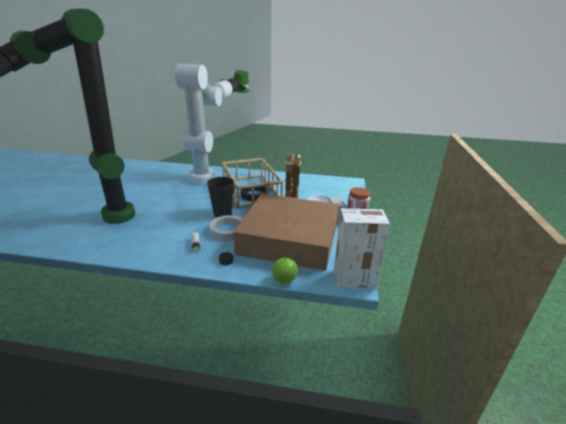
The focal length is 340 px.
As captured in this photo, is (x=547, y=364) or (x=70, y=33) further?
(x=547, y=364)

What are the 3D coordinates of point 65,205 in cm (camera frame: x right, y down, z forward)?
(-71.4, -2.2, 111.3)

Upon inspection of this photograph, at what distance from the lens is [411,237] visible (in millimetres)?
2562

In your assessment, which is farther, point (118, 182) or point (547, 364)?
point (547, 364)

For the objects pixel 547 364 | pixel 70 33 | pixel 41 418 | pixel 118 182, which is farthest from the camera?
pixel 547 364

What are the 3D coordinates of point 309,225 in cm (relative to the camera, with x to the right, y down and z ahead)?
(7.1, 3.6, 89.6)

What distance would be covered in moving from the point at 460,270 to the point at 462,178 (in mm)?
296

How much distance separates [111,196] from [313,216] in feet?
1.939

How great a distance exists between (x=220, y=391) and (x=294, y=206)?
60.5 cm

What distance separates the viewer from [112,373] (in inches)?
18.79

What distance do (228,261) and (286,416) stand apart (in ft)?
1.456

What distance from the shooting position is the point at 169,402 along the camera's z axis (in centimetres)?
48.9

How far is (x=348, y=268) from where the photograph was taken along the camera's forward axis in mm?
767

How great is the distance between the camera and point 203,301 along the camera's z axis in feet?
6.286

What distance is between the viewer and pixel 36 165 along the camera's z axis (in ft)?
4.626

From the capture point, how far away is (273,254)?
862mm

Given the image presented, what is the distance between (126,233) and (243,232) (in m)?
0.370

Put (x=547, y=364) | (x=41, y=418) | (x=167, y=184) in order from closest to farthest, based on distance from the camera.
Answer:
(x=41, y=418) → (x=167, y=184) → (x=547, y=364)

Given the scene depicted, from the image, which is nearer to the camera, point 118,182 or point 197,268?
point 197,268

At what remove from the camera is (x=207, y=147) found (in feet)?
4.022

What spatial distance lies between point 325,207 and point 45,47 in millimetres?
816

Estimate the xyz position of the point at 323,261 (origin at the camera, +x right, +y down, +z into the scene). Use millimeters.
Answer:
(99, 123, 834)

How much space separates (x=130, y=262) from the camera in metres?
0.856
